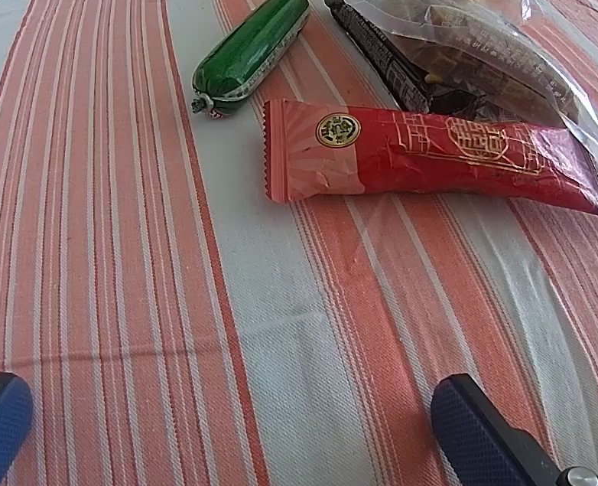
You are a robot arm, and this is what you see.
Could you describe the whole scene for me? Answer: A striped cloth in pinkish orange, red and pale tones covers the surface. Near the top lie a shiny green tube-shaped package, a red wrapper with gold designs, a dark wrapper and a clear plastic bag with something brownish inside. Two dark blue, padded-looking gripper tips poke in from the lower corners.
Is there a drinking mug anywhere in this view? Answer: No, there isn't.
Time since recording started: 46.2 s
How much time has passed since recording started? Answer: 46.2 seconds have passed since recording started.
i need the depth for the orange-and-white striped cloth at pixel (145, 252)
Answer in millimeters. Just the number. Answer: 134
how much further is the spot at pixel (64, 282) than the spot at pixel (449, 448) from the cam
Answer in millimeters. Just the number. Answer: 23
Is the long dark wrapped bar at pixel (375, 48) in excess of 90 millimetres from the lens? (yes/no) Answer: yes
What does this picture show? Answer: It shows several packaged items lying on a striped cloth, with parts of a gripper visible at the bottom corners.
